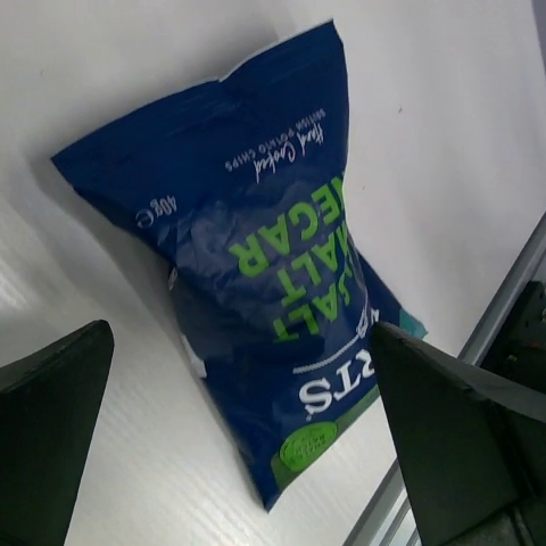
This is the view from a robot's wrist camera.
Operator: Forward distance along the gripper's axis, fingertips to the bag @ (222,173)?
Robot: Around 4.1 centimetres to go.
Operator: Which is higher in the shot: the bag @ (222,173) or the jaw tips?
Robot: In the shot, the bag @ (222,173) appears higher than the jaw tips.
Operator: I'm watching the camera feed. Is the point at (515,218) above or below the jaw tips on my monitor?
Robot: The point at (515,218) appears above the jaw tips in the frame.
